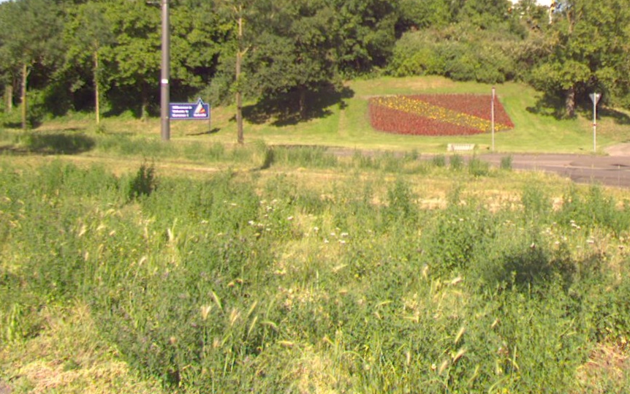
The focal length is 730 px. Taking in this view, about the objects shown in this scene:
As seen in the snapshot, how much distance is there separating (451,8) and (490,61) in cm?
1153

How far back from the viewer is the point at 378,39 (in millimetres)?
51315

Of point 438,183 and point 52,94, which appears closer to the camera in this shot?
point 438,183

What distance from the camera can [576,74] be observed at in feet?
137

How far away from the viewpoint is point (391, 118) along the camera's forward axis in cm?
4595

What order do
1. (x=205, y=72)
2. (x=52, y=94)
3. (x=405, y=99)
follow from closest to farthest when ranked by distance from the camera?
1. (x=405, y=99)
2. (x=205, y=72)
3. (x=52, y=94)

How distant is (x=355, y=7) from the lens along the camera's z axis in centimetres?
5145

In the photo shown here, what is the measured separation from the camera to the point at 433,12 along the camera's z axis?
5809cm

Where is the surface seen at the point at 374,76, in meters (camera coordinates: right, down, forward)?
(4.45, -8.65, 53.43)

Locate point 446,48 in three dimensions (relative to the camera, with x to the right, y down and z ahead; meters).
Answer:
(9.61, -10.53, 52.12)

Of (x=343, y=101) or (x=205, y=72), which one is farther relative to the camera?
(x=205, y=72)

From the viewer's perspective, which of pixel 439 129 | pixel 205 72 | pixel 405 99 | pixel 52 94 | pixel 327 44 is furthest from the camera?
pixel 52 94

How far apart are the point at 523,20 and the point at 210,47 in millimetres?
24919

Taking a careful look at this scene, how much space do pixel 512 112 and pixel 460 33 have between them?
10.3 meters

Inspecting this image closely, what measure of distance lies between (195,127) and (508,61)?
22833mm

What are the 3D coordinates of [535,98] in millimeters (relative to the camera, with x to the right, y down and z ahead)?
(15432, -6608, 49288)

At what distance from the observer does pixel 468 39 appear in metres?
53.6

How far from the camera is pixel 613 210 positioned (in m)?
8.76

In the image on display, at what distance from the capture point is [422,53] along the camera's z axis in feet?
173

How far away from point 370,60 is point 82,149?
29.9m

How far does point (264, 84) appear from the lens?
43.4 m

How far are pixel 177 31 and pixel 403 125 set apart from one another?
20.1 m

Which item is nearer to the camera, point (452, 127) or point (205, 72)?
point (452, 127)
